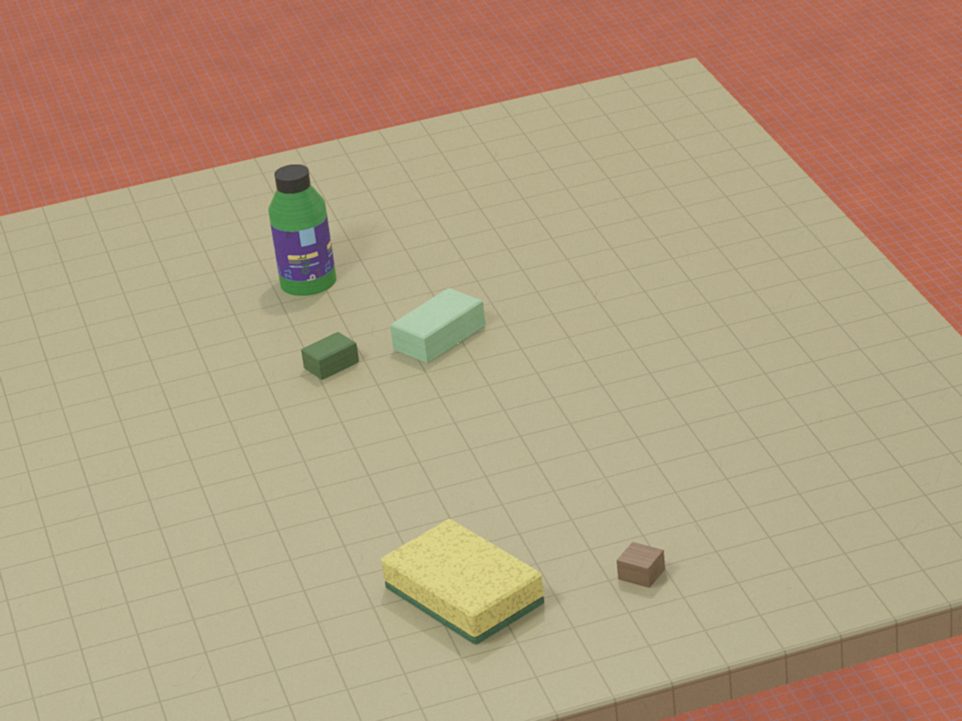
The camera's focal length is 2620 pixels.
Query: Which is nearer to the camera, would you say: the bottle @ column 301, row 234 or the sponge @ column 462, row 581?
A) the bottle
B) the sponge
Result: B
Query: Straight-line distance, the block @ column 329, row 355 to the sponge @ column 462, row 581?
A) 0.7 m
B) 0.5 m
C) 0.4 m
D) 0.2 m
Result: C
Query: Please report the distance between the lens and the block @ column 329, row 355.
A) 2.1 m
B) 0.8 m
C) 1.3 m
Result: A
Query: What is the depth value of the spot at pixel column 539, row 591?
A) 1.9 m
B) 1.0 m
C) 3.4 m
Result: A
